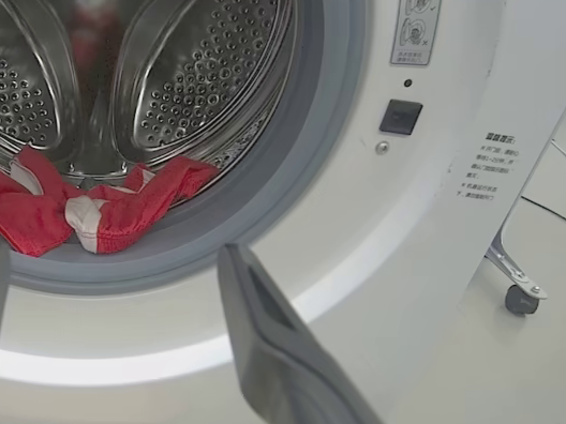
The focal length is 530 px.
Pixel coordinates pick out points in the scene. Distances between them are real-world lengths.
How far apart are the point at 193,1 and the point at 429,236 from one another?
380mm

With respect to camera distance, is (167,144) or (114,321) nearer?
(114,321)

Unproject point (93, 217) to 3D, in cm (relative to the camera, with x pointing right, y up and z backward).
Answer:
(-14.1, -0.5, -38.2)

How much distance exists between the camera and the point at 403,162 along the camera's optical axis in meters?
0.377

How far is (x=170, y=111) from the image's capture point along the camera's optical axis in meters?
0.675

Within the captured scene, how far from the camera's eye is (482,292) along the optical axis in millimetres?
1215

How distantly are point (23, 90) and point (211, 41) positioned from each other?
23.8 cm

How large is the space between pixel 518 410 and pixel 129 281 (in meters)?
0.762

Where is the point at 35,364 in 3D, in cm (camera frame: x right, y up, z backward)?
(-18.6, -12.1, -37.3)

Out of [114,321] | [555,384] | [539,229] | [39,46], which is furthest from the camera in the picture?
[539,229]

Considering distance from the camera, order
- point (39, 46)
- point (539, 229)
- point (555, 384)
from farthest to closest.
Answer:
1. point (539, 229)
2. point (555, 384)
3. point (39, 46)

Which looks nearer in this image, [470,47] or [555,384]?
[470,47]

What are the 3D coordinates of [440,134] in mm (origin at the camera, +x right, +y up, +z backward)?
(94, 48, -367)

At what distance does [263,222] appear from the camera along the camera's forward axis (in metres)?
0.373

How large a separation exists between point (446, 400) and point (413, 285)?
0.548 meters

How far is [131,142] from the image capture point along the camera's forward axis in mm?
672

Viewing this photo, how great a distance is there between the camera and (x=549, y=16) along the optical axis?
1.103ft

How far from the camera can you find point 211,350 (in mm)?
410

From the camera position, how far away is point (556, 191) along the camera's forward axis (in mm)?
1979

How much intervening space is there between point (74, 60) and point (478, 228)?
0.477 meters

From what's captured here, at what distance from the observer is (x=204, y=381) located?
0.414m

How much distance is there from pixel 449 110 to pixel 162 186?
0.199 metres

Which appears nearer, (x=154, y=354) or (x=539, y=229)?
(x=154, y=354)
